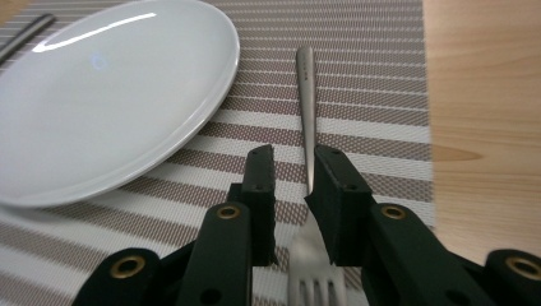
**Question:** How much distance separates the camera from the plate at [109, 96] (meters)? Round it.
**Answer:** The camera is separated from the plate at [109, 96] by 0.21 meters.

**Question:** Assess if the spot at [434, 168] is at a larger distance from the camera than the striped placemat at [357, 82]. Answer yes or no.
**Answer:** No

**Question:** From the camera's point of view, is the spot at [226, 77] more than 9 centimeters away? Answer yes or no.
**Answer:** Yes

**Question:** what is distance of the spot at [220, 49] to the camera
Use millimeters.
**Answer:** The depth of the spot at [220, 49] is 204 millimeters.

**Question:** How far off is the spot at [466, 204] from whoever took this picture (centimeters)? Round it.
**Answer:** The distance between the lens and the spot at [466, 204] is 13 centimeters.

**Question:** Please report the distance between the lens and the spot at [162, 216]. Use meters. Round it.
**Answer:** From the lens, the spot at [162, 216] is about 0.15 meters away.

